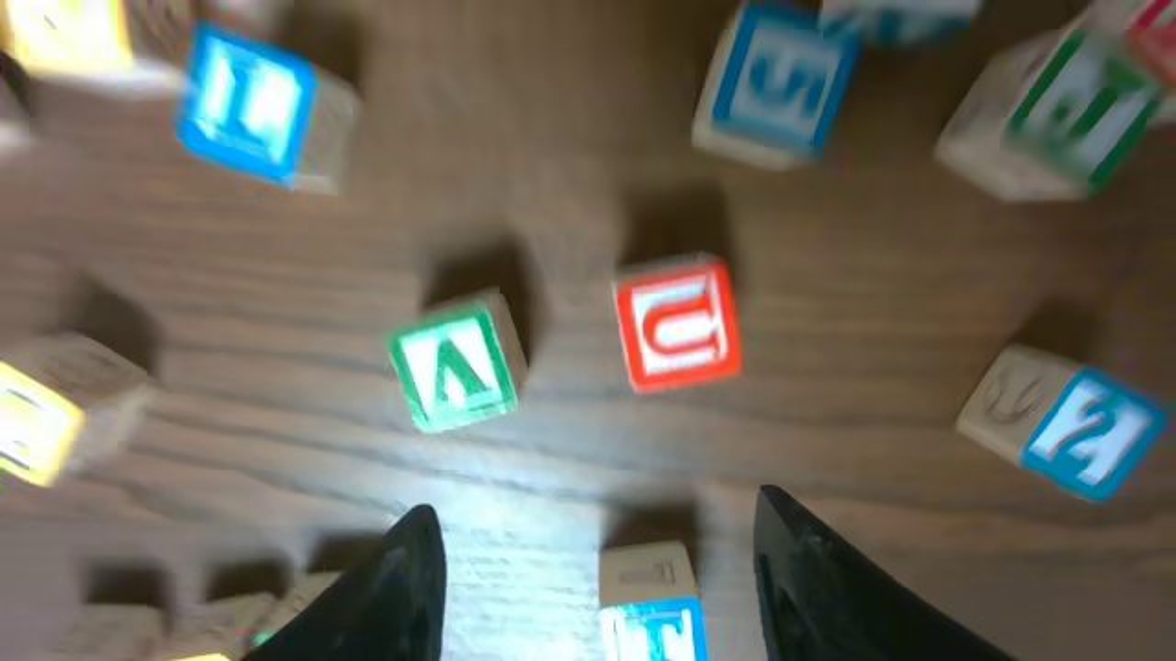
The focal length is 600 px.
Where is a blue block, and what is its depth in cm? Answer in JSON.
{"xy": [653, 621], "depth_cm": 17.5}
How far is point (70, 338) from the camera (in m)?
0.19
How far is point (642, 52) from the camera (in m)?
0.17
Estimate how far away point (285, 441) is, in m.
0.20
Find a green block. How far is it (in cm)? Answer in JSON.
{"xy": [456, 364], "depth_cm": 16.2}
